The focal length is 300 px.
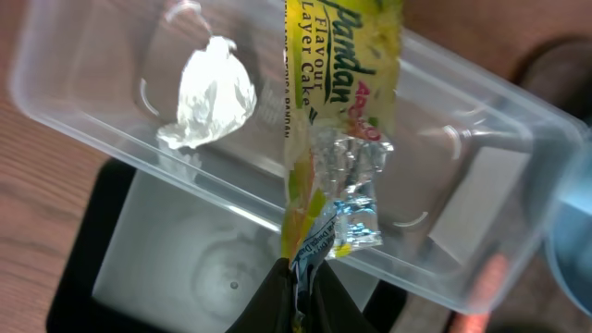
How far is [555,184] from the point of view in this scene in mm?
177

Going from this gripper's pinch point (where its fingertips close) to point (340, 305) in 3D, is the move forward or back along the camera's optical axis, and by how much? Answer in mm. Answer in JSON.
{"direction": "back", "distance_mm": 32}

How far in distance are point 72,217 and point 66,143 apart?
0.232 ft

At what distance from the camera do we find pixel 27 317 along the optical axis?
300mm

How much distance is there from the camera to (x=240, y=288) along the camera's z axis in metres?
0.289

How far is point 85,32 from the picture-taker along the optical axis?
260 mm

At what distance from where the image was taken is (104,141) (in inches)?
6.96

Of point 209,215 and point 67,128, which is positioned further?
point 209,215

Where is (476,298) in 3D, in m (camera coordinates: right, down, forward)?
(0.114, 0.084, 0.190)

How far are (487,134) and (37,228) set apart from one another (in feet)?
1.388

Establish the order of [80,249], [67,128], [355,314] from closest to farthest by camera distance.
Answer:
[355,314] → [67,128] → [80,249]

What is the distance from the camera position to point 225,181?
269 millimetres

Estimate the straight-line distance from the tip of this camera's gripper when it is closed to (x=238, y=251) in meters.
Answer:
0.202

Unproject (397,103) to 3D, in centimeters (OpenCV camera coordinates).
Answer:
(8.7, -5.7, 26.5)

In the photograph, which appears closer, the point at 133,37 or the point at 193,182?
the point at 193,182

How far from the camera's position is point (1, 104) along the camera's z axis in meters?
0.271

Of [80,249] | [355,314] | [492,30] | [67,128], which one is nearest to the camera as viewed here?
[355,314]

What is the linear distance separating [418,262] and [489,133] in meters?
0.129

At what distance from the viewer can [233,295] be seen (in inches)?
11.42

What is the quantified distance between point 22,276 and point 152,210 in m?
0.152

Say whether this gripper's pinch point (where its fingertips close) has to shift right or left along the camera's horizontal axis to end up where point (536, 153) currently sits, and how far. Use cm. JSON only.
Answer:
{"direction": "right", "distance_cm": 15.8}

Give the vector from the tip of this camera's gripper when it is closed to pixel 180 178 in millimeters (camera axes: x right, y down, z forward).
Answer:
(-70, -27, 85)

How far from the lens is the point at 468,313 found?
0.186 meters

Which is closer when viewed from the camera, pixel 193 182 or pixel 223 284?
pixel 193 182

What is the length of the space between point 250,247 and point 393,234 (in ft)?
0.443

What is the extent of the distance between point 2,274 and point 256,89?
0.310 meters

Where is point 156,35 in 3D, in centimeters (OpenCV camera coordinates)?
(-12.3, -11.5, 26.0)
